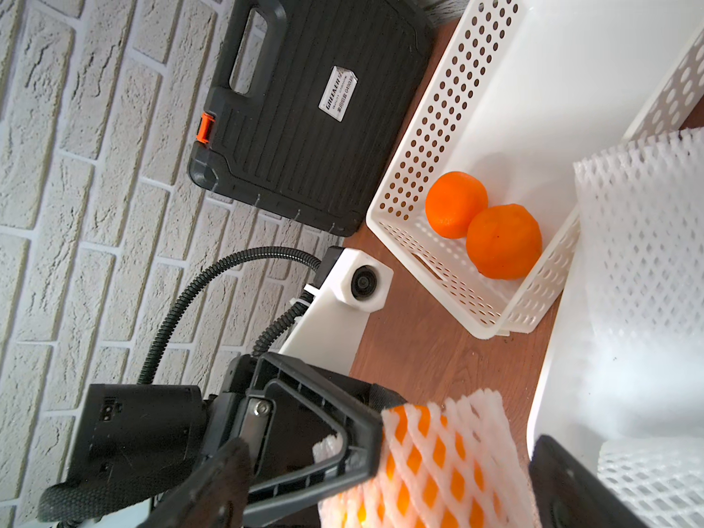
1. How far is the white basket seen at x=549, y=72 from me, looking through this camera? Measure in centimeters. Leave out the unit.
36.0
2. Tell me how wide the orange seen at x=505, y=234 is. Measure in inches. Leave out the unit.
2.8
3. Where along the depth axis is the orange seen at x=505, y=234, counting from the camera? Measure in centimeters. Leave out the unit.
30.0
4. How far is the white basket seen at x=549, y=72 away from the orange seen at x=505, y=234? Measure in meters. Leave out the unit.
0.203
